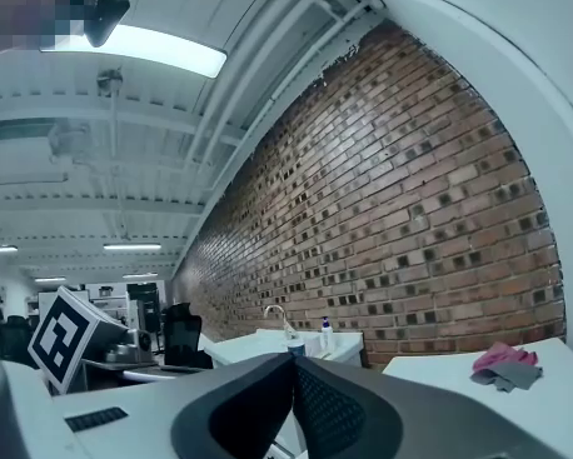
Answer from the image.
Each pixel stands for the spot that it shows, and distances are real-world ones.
The segment joining the point at [168, 254] and the point at [219, 344] has a length of 3.67 m.
The point at [448, 360] lies at roughly 0.39 m from the camera.
The depth of the point at [219, 344] is 1.17 m.
The distance between the camera and the point at [179, 258] comes out to 4.09 m.
Relative to the camera, the point at [418, 370] sits at a depth of 0.41 m.
The distance between the lens and the point at [168, 254] is 4.04 m.
